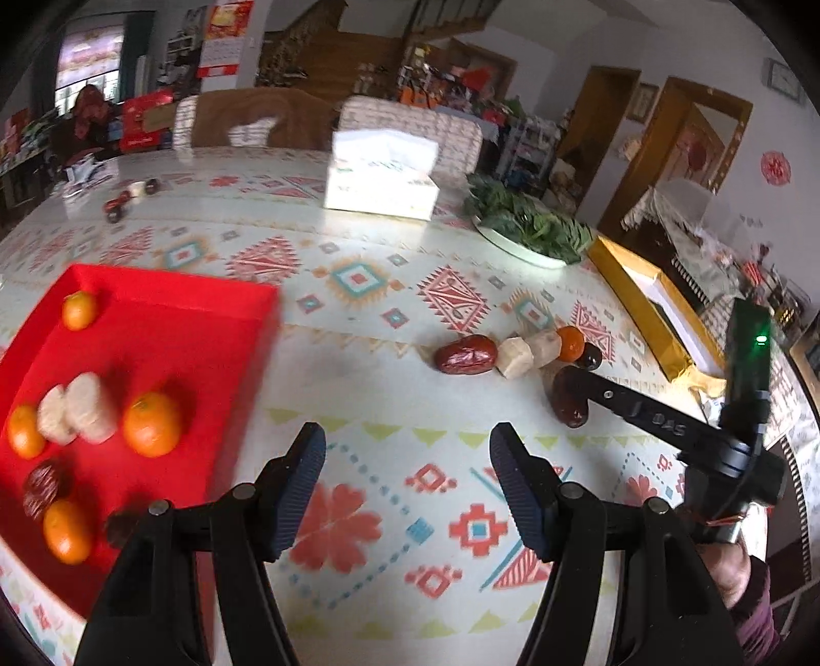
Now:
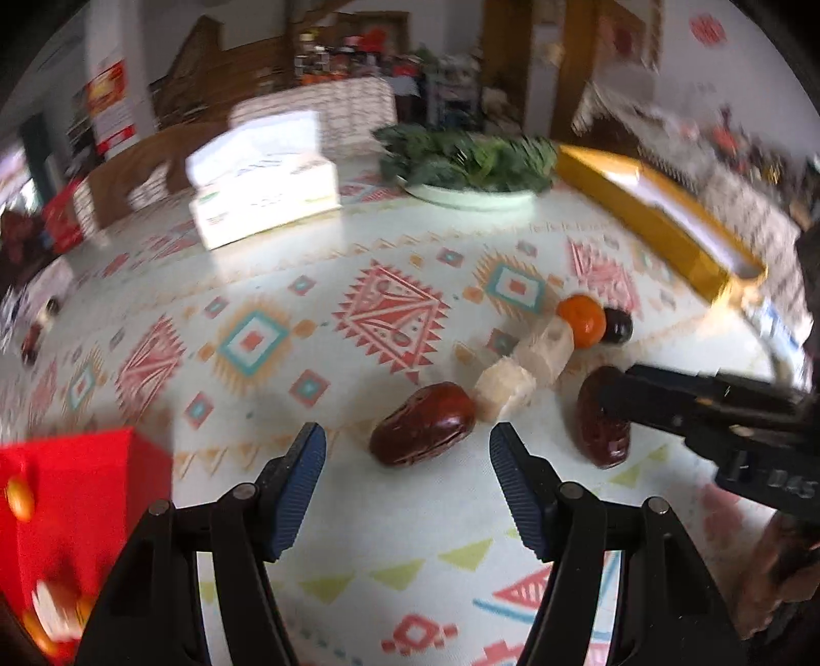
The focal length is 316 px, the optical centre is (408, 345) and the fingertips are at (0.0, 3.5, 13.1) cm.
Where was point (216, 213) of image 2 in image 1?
[344, 184]
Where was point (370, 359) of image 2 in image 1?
[436, 317]
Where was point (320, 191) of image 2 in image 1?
[422, 204]
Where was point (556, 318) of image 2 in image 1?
[554, 332]
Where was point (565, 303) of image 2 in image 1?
[562, 328]
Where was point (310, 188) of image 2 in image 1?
[416, 199]
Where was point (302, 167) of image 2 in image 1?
[416, 181]
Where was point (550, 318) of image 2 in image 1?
[550, 331]
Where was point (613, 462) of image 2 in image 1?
[572, 424]
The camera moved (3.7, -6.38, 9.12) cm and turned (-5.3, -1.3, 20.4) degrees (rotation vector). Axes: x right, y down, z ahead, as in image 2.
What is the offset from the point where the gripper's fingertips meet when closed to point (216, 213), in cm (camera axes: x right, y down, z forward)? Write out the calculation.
Same point in image 1: (344, 184)
Lens distortion: too large to triangulate
Depth ≈ 22.5 cm
Right of the camera ≈ -17.1 cm
Down from the camera ≈ -11.8 cm
Offset = (right, down, depth) - fingertips = (-17.1, -11.8, 22.5) - (0.0, 3.5, 13.1) = (-17.1, -15.3, 9.4) cm
If I closed now, would that point be between the fingertips? no
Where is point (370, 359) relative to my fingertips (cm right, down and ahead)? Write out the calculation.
Same point in image 1: (436, 317)
Lens distortion: small
Without the rotation = (436, 317) rotated by (5.3, 1.3, -20.4) degrees = (427, 278)
Shift in y = 278 - 359 = -81 px
Pixels from centre = 278 - 345 = -67 px
Depth = (focal length × move down - pixels from centre × move ahead) / shift = (316 × (-6.38) - (-67) × 9.12) / (-81) = (-2016.08 - (-611.04)) / (-81) = -1405.04 / (-81) = 17.3 cm
Right of the camera = (x - centre x) × depth / focal length = (370 - 408) × 17.3 / 316 = -2.1 cm
Down from the camera = (y - centre y) × depth / focal length = (359 - 345) × 17.3 / 316 = 0.8 cm
Offset = (right, down, depth) - fingertips = (-2.1, 0.8, 17.3) - (0.0, 3.5, 13.1) = (-2.1, -2.7, 4.2) cm
If I closed now, would that point be between the fingertips? no
